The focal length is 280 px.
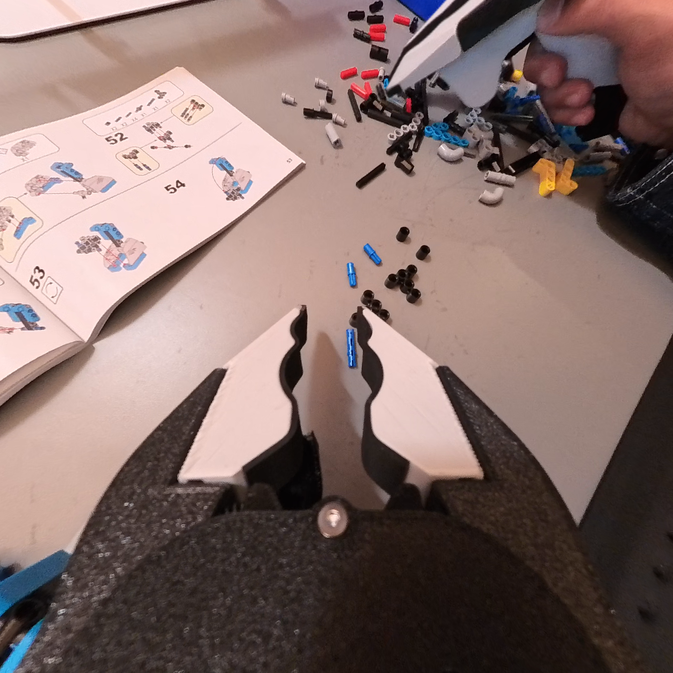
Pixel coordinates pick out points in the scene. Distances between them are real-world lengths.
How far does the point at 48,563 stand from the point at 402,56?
340 mm

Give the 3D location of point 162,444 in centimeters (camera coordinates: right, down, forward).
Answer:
(-4.3, 2.6, 6.9)

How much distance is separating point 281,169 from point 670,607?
0.336 meters

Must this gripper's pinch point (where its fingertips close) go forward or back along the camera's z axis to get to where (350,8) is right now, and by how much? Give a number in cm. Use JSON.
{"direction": "forward", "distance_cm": 11.8}

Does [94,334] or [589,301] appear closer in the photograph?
[94,334]

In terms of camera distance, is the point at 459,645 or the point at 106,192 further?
the point at 106,192

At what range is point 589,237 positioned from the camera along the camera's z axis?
234mm

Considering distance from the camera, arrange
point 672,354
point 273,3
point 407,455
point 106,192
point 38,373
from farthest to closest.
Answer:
point 273,3 → point 672,354 → point 106,192 → point 38,373 → point 407,455

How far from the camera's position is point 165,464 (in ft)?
0.212

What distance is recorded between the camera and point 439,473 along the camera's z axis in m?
0.063

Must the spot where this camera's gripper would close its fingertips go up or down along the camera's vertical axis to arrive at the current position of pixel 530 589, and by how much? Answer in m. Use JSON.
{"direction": "down", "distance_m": 0.053}

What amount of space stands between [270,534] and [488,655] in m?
0.035

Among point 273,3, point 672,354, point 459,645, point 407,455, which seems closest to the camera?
point 459,645

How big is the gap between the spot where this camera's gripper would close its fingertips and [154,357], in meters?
0.107

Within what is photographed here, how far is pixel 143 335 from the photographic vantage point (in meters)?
0.162

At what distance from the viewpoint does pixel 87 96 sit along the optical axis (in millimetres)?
200

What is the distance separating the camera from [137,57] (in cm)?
21.6

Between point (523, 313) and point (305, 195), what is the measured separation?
17.9cm

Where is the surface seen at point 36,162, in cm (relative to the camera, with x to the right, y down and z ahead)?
(-17.8, -10.4, 16.8)

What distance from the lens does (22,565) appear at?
12.7 cm

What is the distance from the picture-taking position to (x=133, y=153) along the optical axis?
0.618 ft

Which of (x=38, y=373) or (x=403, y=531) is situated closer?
(x=403, y=531)

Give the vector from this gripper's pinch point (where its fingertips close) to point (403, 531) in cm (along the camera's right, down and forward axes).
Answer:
(1.2, 4.9, -10.3)

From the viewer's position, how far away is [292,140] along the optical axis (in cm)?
21.7

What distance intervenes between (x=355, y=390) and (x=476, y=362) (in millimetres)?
85

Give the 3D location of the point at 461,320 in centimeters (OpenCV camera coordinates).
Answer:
(8.6, -1.1, 19.5)

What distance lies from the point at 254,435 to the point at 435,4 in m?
0.404
